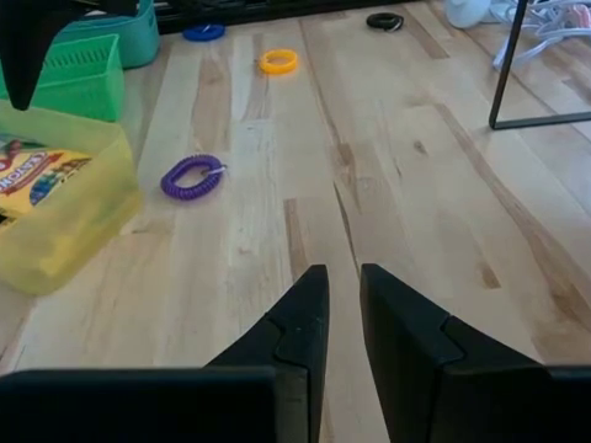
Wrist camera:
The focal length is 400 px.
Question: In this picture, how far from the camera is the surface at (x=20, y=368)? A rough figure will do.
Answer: 25cm

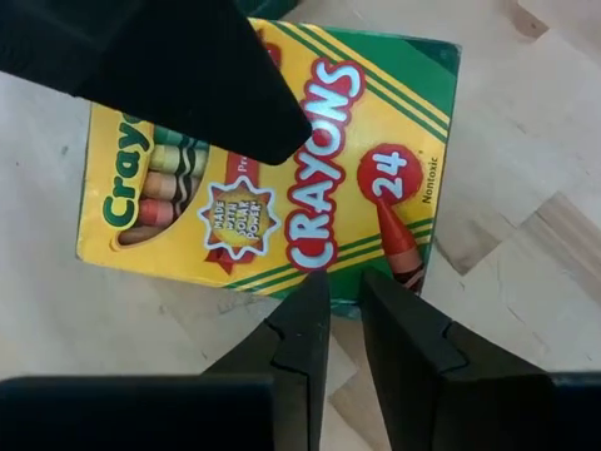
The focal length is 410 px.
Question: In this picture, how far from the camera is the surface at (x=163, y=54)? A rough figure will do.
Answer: 6cm

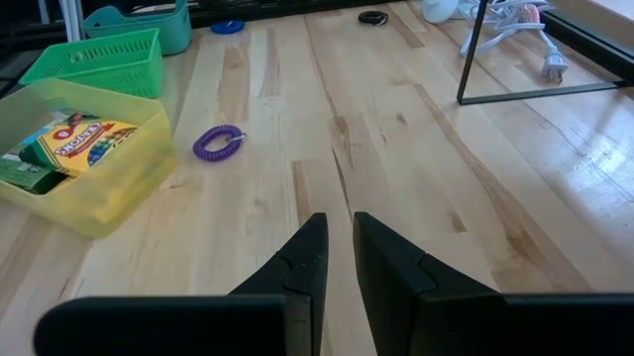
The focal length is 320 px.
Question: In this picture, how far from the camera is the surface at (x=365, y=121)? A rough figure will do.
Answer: 36cm

